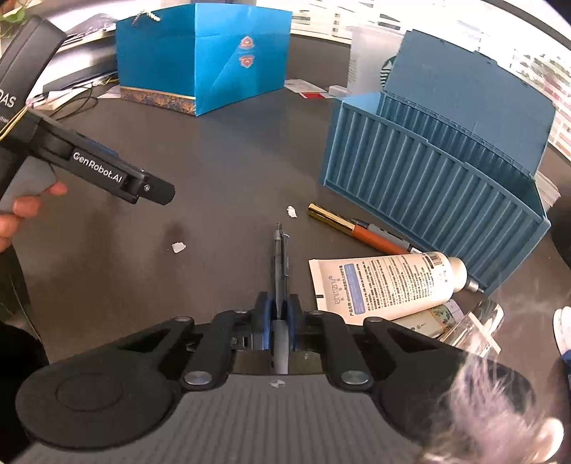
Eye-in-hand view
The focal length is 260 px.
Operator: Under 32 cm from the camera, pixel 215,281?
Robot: yes
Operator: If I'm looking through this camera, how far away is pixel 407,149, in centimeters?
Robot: 19.2 cm
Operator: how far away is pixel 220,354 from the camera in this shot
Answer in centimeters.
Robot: 6.6 cm
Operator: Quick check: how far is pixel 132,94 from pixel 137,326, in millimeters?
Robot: 500 mm
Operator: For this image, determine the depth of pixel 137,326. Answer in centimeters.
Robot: 15.1 cm
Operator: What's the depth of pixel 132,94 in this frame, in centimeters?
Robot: 43.9 cm
